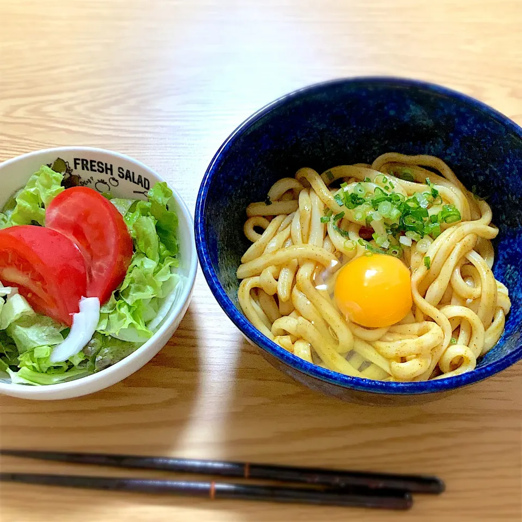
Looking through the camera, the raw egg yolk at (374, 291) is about 0.380 m away.
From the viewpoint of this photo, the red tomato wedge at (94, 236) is 0.389 m away.
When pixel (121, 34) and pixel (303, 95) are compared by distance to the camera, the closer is pixel (303, 95).
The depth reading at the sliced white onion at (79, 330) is 0.378 m.
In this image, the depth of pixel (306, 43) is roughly 0.518 m.
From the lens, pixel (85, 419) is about 0.394 m away.
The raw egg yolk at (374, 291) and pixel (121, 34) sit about 0.276 m from each other.
